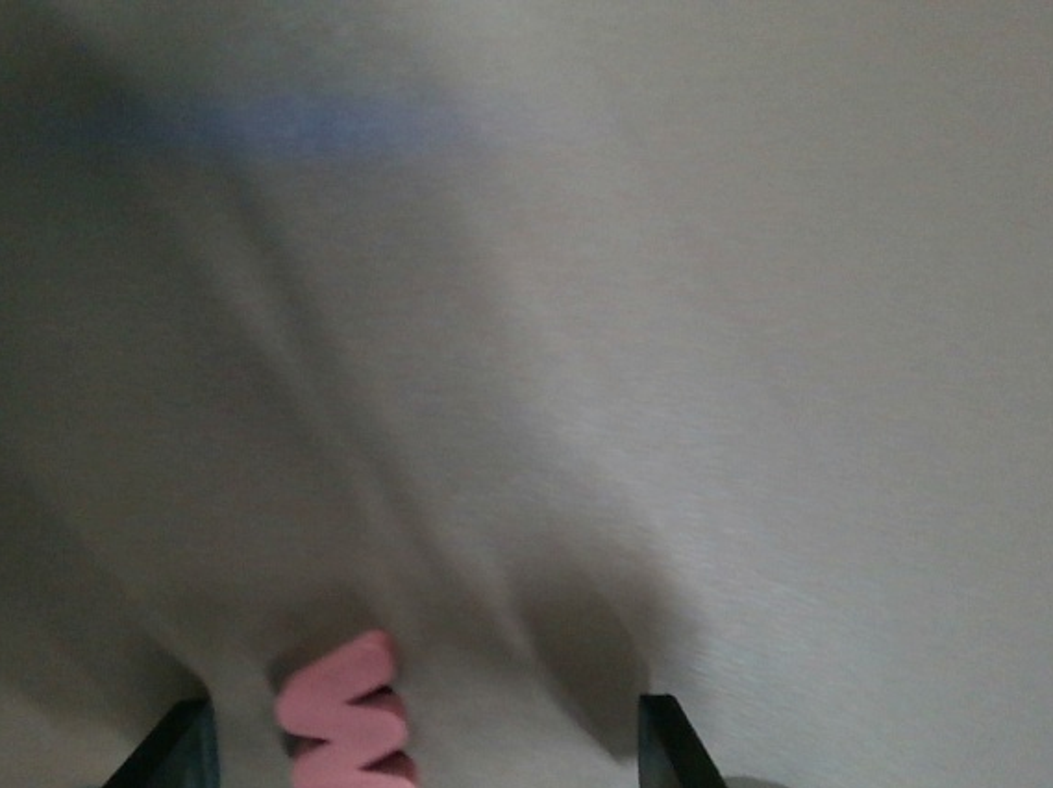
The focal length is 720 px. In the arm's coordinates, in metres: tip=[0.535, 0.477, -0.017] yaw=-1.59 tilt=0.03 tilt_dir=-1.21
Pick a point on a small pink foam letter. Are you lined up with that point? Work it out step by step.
Small pink foam letter: at (350, 726)
Spot straight below the gripper: (428, 707)
Error right in the picture: about -0.015 m
Error up in the picture: about 0.006 m (measured parallel to the ground, though from here the point appears below the landing spot)
Picture right, in the arm's axes = (cos(yaw), sin(yaw)) = (cos(-1.59), sin(-1.59)) = (-0.019, -1.000)
Picture up, in the arm's axes = (-sin(yaw), cos(yaw)) = (1.000, -0.019)
Move = error right * picture right + error up * picture up = -0.015 * (-0.019, -1.000) + 0.006 * (1.000, -0.019) = (0.006, 0.015) m
New position = tip + move = (0.535, 0.477) + (0.006, 0.015) = (0.541, 0.492) m
Distance to move = sqrt(0.006^2 + 0.015^2) = 0.016 m
Lined up (within 0.02 m)? 0.016 < 0.02, so yes
